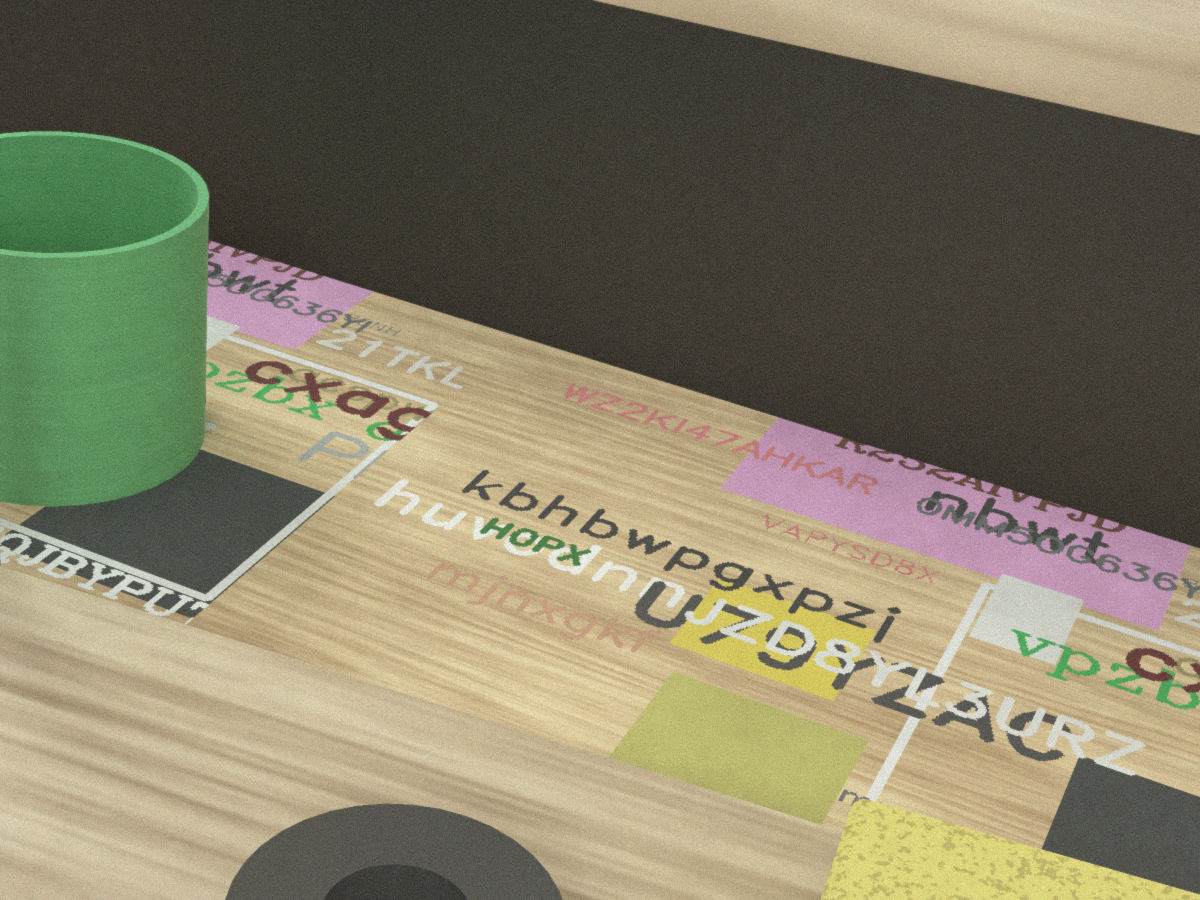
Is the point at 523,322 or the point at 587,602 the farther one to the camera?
the point at 523,322

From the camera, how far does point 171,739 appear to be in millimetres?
498

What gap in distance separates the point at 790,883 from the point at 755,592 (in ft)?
0.443

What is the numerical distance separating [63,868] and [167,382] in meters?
0.182

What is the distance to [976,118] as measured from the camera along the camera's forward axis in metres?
0.620

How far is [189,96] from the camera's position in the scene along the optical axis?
0.737 m

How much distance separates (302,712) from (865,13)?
1.050 ft

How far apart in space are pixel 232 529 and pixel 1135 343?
27.8 centimetres

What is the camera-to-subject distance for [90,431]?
0.589m

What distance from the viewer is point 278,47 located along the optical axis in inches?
28.05

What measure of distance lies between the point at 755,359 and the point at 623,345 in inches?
1.90

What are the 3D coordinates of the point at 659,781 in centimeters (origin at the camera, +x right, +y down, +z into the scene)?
(1.5, 8.1, 50.5)

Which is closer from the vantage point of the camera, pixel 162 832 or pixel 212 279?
pixel 162 832

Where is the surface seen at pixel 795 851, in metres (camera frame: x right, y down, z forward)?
(0.046, 0.095, 0.488)

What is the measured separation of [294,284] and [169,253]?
15.9 cm

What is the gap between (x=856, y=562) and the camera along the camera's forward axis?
24.41 inches

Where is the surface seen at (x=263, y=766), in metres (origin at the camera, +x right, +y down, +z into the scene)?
(-0.081, 0.076, 0.494)

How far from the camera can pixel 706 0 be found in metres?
0.238

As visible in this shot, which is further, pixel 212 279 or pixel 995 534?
pixel 212 279

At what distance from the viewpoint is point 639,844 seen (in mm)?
484

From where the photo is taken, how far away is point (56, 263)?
1.835 ft

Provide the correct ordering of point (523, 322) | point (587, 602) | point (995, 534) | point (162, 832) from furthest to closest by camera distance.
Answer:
point (523, 322), point (995, 534), point (587, 602), point (162, 832)

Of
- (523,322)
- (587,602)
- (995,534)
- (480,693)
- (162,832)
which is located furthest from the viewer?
(523,322)
